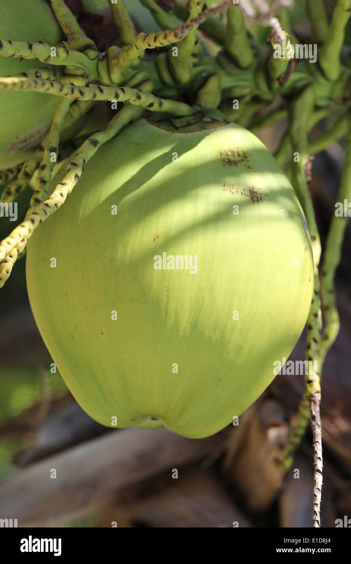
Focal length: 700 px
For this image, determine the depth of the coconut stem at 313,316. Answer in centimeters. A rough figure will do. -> 49cm.
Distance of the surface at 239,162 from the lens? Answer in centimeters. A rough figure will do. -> 45cm.
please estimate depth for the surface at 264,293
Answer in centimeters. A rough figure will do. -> 44cm.
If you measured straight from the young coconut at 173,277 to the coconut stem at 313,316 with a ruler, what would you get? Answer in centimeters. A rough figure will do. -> 12cm.
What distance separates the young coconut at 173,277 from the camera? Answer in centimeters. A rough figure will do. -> 42cm.
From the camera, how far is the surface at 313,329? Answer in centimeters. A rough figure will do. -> 48cm.
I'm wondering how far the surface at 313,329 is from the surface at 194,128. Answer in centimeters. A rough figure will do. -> 16cm.
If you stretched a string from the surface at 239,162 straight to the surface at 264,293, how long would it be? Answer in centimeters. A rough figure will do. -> 9cm.
